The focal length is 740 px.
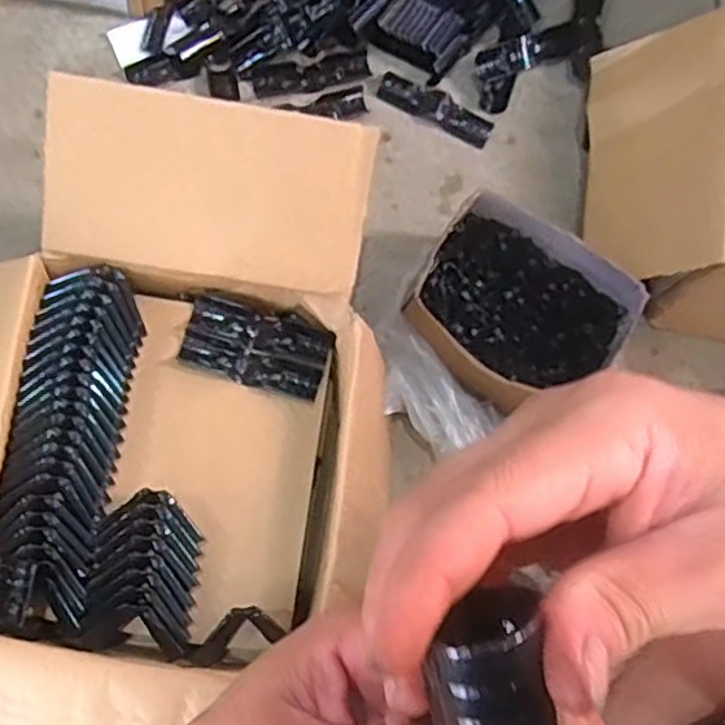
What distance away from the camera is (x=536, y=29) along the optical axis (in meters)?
0.932

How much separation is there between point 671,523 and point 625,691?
1.044ft

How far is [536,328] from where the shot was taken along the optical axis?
0.785 m

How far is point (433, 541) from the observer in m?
0.178

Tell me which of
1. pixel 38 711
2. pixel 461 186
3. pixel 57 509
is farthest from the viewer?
pixel 461 186

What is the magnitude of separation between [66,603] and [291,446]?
0.764 ft

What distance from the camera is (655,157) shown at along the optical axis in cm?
80.3

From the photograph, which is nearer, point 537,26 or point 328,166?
point 328,166

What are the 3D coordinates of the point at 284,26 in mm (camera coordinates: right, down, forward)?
(-92, -361, 880)

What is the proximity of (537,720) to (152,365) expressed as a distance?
1.761 feet

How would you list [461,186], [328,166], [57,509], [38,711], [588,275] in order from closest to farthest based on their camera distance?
[38,711] < [57,509] < [328,166] < [588,275] < [461,186]

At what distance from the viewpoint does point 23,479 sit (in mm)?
573

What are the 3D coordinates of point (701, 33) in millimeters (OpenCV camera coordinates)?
(320, -308, 825)

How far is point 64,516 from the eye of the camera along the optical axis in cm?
57.2

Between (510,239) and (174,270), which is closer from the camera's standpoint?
(174,270)

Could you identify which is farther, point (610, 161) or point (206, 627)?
point (610, 161)

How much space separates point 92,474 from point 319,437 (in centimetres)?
20.0

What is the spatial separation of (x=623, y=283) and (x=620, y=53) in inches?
10.85

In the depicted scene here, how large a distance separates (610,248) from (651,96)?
15.7 cm

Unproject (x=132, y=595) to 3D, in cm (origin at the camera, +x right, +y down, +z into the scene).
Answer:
(-18.9, 19.2, 56.6)

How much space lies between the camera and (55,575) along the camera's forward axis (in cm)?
55.3

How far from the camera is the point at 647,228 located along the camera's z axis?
30.70 inches

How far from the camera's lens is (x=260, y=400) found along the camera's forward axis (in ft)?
2.160
